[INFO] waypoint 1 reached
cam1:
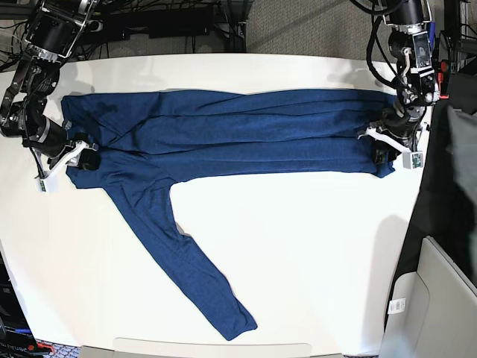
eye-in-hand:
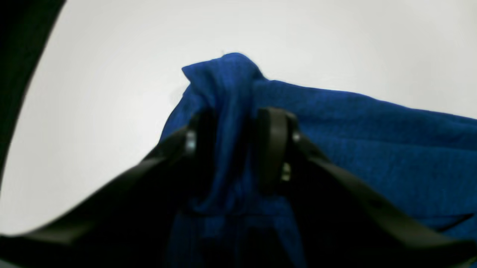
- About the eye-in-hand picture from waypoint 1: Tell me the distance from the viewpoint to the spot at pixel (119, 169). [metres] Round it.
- 0.11 m
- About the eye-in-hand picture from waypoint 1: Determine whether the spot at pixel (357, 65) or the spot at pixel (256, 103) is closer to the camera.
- the spot at pixel (256, 103)
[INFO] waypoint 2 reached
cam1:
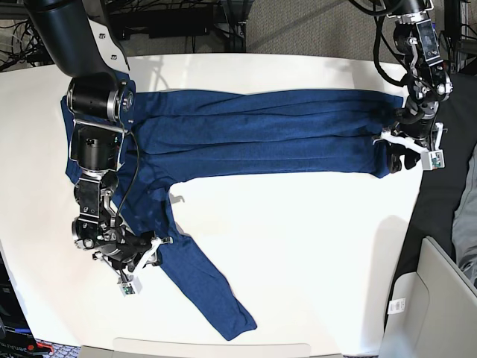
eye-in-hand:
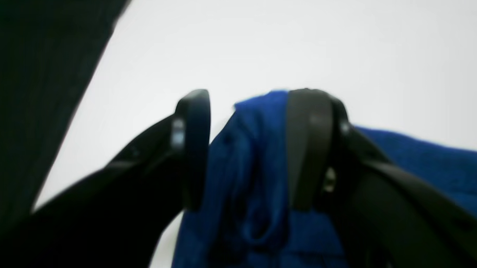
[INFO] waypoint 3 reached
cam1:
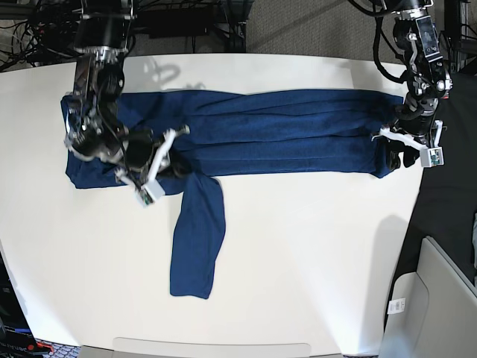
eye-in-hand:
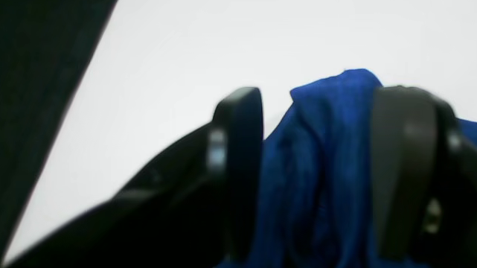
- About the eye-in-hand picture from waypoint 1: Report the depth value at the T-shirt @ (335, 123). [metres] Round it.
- 0.13 m
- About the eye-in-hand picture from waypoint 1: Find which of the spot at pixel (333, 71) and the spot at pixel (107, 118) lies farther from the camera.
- the spot at pixel (333, 71)
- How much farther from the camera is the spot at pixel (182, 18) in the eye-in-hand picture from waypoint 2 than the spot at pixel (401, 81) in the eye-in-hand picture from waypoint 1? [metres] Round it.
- 0.07 m
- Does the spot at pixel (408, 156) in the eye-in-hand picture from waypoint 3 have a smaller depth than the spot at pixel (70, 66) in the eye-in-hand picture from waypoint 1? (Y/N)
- Y
